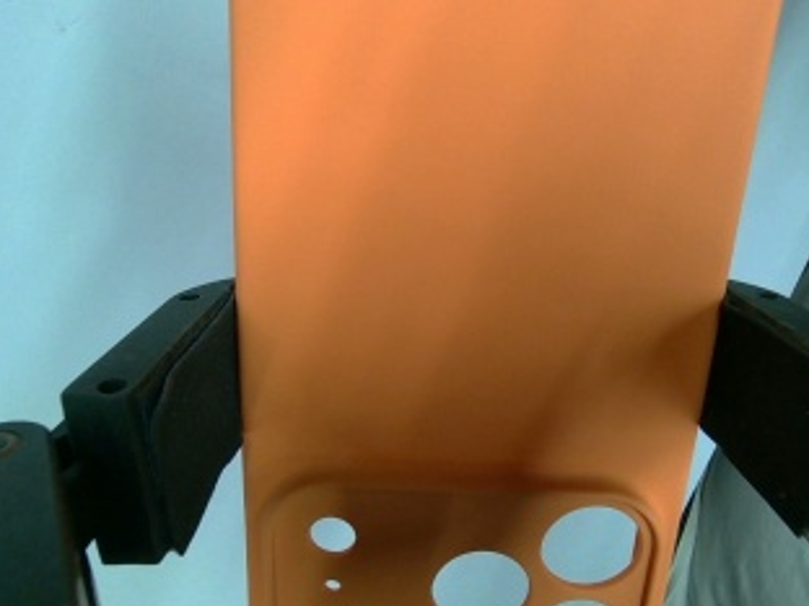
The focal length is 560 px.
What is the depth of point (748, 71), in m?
0.076
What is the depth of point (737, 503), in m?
0.277
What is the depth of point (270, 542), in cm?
9.1
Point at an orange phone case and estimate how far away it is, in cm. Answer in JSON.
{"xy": [493, 148], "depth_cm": 7.6}
